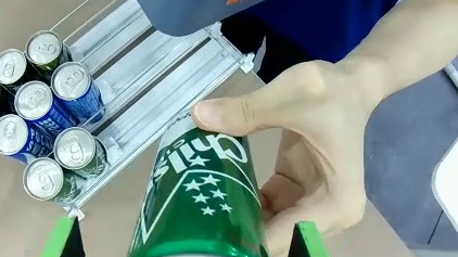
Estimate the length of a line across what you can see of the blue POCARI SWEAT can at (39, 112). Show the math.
Real size ~ 4.1 cm
Edges: (28, 121), (54, 101)
Size in the image = sqrt((54 - 28)**2 + (121 - 101)**2) = 33 px
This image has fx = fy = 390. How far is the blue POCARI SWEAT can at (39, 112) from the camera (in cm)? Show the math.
Depth = focal length * real size / size in the image = 390 * 4.1 / 33 = 48.5 cm
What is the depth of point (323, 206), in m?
0.210
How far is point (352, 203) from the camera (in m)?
0.207
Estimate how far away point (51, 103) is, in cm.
47.0
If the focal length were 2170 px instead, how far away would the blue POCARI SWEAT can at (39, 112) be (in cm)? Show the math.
Depth = focal length * real size / size in the image = 2170 * 4.1 / 33 = 269.6 cm
